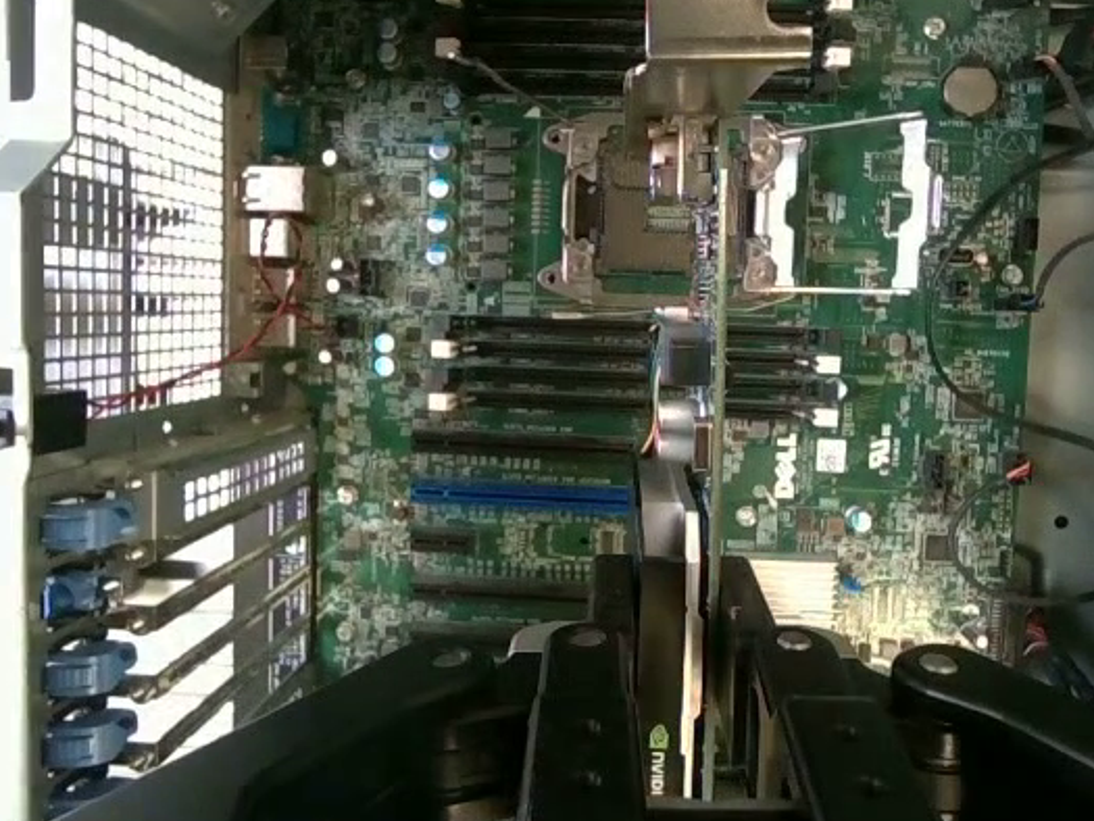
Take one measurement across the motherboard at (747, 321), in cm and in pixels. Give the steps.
True size ~ 28.4 cm
Edges: (305, 326), (1023, 318)
Size in the image = sqrt((1023 - 305)**2 + (326 - 318)**2) = 718 px
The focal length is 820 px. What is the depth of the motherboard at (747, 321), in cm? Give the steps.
Distance from the camera = focal length * true size / size in the image = 820 * 28.4 / 718 = 32.4 cm
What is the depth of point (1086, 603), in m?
0.32
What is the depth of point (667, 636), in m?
0.13
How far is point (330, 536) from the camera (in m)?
0.34
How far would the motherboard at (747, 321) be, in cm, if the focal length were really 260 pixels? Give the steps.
Distance from the camera = focal length * true size / size in the image = 260 * 28.4 / 718 = 10.3 cm
